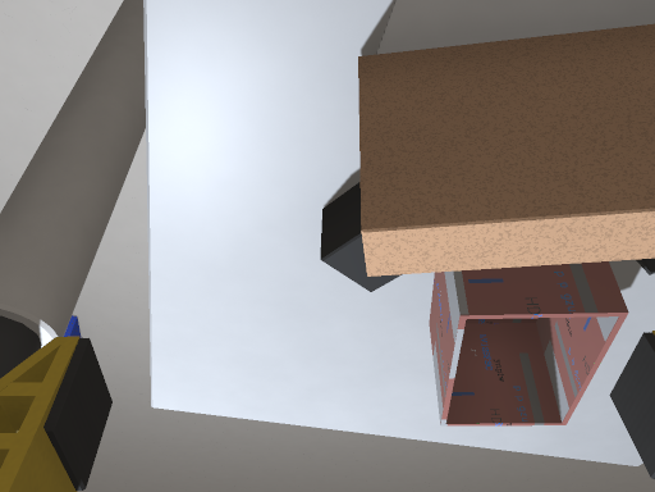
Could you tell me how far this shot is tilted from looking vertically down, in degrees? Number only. 48
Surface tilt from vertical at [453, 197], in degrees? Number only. 0
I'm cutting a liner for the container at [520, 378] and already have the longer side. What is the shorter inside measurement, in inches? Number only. 3.2
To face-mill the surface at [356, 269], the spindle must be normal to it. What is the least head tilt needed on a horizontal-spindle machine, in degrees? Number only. 90
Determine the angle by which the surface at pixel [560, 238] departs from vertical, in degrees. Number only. 90
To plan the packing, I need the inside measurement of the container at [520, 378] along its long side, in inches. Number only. 5.2
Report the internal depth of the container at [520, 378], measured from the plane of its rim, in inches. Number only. 3.4
